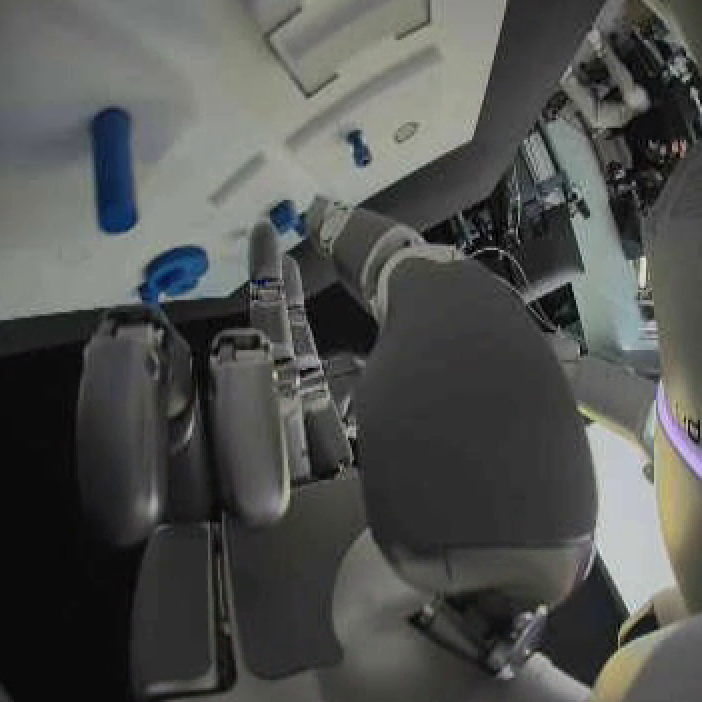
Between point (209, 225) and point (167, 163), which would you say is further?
point (209, 225)

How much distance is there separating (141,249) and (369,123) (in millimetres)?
190

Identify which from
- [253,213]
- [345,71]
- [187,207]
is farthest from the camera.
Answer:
[253,213]

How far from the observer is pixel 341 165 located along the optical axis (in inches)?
7.87

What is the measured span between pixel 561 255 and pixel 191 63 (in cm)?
173.7

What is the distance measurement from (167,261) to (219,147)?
11.1 cm

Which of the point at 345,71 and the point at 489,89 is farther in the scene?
the point at 489,89

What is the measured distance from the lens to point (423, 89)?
0.14 m

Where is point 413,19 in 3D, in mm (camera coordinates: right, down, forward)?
(27, -117, 80)

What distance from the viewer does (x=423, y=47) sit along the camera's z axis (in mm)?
112

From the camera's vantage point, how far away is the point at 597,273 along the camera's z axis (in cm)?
221.9

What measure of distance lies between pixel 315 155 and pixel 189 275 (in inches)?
5.78

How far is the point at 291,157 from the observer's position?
16.8 centimetres

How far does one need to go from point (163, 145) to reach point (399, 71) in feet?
0.46

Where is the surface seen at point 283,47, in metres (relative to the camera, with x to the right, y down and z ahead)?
(-0.027, -0.092, 0.075)

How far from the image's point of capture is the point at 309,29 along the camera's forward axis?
7.3cm

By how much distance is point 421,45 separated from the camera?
0.11 m

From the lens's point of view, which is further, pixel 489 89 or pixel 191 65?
pixel 489 89

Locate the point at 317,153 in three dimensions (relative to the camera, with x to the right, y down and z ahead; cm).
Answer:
(-2.5, -11.3, 17.1)

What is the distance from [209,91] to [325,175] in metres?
0.12

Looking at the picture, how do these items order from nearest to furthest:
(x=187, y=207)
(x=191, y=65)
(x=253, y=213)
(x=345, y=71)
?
(x=191, y=65), (x=345, y=71), (x=187, y=207), (x=253, y=213)

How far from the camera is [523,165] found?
4.388ft

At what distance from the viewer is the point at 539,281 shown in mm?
1297
